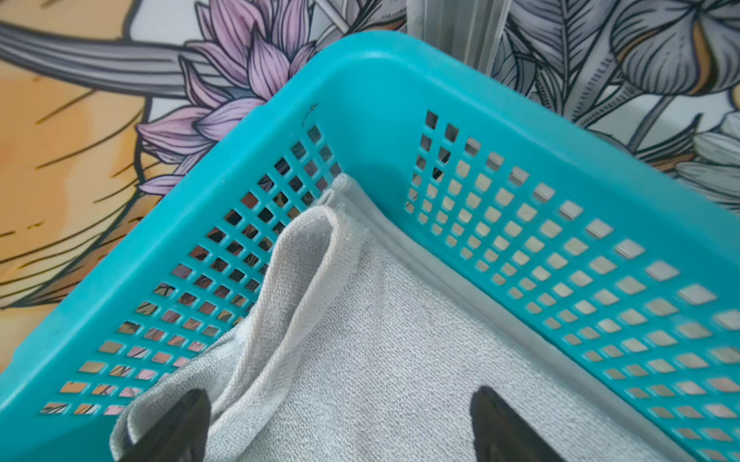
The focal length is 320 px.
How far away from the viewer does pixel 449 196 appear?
0.169m

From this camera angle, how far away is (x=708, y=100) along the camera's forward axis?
154 mm

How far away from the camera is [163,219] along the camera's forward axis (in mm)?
126

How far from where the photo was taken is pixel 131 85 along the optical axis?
3.82 inches

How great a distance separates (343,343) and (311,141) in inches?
4.30

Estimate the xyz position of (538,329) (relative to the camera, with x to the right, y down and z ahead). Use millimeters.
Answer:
(91, 50, 187)

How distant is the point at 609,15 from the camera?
0.155 m

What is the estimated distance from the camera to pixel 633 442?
0.161 metres

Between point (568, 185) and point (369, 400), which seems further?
point (369, 400)

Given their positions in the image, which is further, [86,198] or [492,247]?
[492,247]

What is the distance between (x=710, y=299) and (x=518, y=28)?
14.9 centimetres

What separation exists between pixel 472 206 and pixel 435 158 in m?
0.029

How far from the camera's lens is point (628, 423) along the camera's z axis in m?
0.171

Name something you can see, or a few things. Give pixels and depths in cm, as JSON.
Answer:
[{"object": "grey towel", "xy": [390, 372], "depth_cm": 18.4}, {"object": "blue basket", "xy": [390, 87], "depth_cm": 14.7}]

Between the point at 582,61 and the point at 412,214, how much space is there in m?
0.115

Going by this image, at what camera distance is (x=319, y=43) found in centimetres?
14.5

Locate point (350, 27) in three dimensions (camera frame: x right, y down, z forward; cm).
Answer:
(-1.0, -9.1, 15.3)

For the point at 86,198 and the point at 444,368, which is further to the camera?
the point at 444,368
